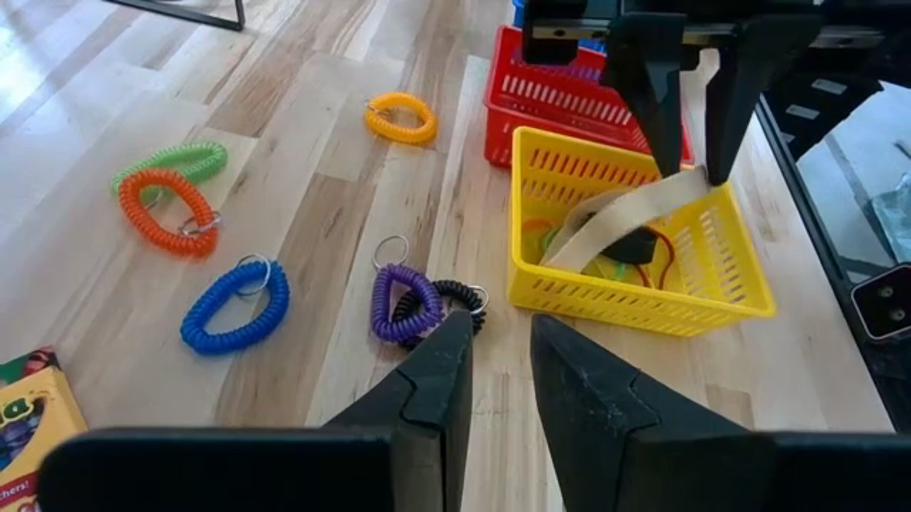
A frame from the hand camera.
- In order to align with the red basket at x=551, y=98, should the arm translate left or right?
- right
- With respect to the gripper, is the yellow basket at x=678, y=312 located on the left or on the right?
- right
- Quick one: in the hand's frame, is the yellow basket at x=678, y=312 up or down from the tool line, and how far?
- 6.1 cm down
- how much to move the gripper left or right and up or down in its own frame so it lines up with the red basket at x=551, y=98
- 7.0 cm right, then 5.1 cm up
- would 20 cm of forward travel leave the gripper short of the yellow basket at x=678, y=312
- no
